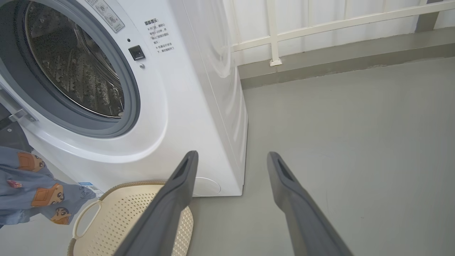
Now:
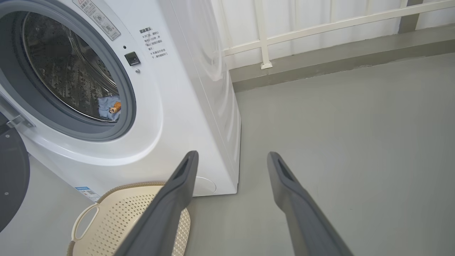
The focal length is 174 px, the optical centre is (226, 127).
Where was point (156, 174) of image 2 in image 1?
[160, 173]
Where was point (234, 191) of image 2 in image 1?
[240, 193]
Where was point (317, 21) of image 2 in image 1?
[331, 17]
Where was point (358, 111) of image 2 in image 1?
[372, 113]
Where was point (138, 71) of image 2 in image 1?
[142, 66]
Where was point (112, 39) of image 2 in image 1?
[116, 31]
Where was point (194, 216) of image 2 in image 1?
[197, 217]
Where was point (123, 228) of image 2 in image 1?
[125, 226]
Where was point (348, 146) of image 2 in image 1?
[361, 150]
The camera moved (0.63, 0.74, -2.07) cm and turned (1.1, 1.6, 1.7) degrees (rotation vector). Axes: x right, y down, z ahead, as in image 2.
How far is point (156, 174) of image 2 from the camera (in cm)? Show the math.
Same point in image 1: (160, 173)
Lens distortion: small
Corrected for the turn = (160, 173) rotated by (-1.1, -1.6, -1.7) degrees = (155, 179)
Parallax in y = 179 - 174 = 5 px, too small to triangulate
Estimated depth ≈ 48.8 cm
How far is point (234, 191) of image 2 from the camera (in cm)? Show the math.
Same point in image 1: (240, 193)
Lens distortion: small
Corrected for the turn = (240, 193) rotated by (-1.1, -1.6, -1.7) degrees = (237, 196)
Parallax in y = 196 - 191 = 5 px, too small to triangulate
Estimated depth ≈ 51.0 cm
